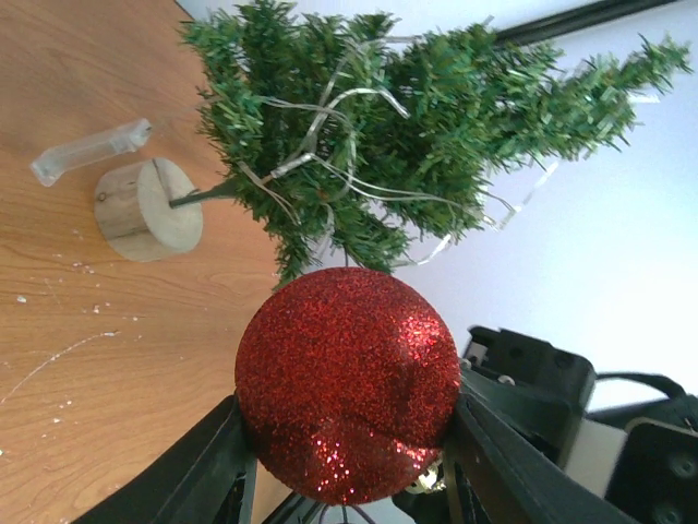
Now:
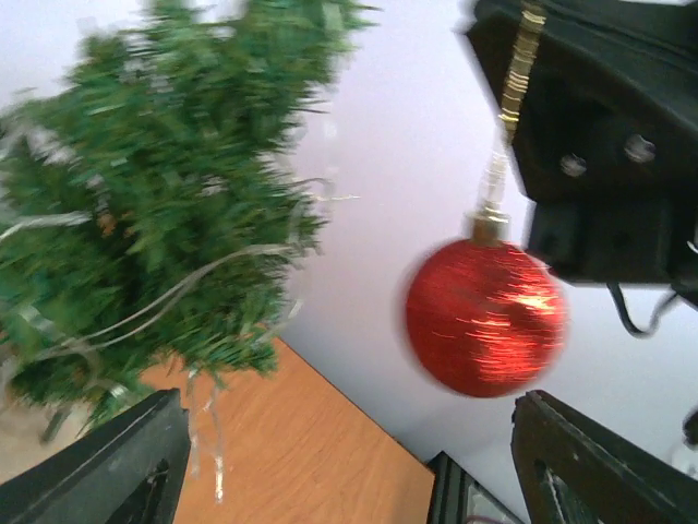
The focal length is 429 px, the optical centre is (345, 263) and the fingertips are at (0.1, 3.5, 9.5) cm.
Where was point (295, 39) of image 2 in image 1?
[574, 121]
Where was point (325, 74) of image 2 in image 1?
[568, 151]
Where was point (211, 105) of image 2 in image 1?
[498, 112]
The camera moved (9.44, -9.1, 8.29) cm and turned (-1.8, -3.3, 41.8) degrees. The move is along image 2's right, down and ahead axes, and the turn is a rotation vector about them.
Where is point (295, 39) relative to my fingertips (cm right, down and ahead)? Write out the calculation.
In image 1: (574, 121)
Lens distortion: small
Without the rotation = (574, 121) rotated by (1.8, 3.3, -41.8) degrees = (442, -27)
Parallax in x = 442 - 295 = 147 px
Pixels from centre = 442 - 345 = 97 px
Depth = (focal length * move right - pixels from centre * move ahead) / parallax = (429 * 9.44 - 97 * 8.29) / 147 = (4049.76 - 804.13) / 147 = 3245.63 / 147 = 22.1 cm
Right of the camera = (x - centre x) * depth / focal length = (295 - 345) * 22.1 / 429 = -2.6 cm
Down from the camera = (y - centre y) * depth / focal length = (39 - 263) * 22.1 / 429 = -11.5 cm
From the fingertips = (right, down, depth) - fingertips = (-2.6, -11.5, 22.1) - (0.1, 3.5, 9.5) = (-2.7, -15.0, 12.6) cm
Between the fingers? no
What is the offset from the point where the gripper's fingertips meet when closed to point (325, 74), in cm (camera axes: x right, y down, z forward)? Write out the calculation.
In image 1: (568, 151)
Lens distortion: small
Without the rotation = (568, 151) rotated by (1.8, 3.3, -41.8) degrees = (458, 0)
Parallax in x = 458 - 325 = 133 px
Pixels from centre = 458 - 345 = 113 px
Depth = (focal length * move right - pixels from centre * move ahead) / parallax = (429 * 9.44 - 113 * 8.29) / 133 = (4049.76 - 936.77) / 133 = 3112.99 / 133 = 23.4 cm
Right of the camera = (x - centre x) * depth / focal length = (325 - 345) * 23.4 / 429 = -1.1 cm
Down from the camera = (y - centre y) * depth / focal length = (74 - 263) * 23.4 / 429 = -10.3 cm
From the fingertips = (right, down, depth) - fingertips = (-1.1, -10.3, 23.4) - (0.1, 3.5, 9.5) = (-1.2, -13.8, 13.9) cm
Between the fingers? no
